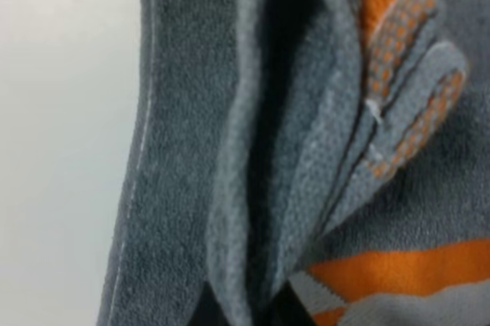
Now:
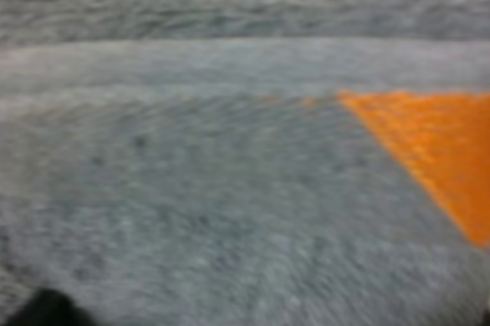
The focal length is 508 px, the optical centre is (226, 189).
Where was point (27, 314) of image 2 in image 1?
on the gripper
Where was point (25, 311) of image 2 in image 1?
on the gripper
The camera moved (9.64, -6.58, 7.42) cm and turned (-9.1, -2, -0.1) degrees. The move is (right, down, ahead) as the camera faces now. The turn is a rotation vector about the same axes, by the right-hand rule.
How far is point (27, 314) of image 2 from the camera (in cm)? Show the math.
Same point in image 1: it moves with the camera, so can't triangulate
Depth by eye ≈ 10.5 cm
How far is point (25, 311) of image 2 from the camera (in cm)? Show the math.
Same point in image 1: it moves with the camera, so can't triangulate
Depth by eye ≈ 10.6 cm
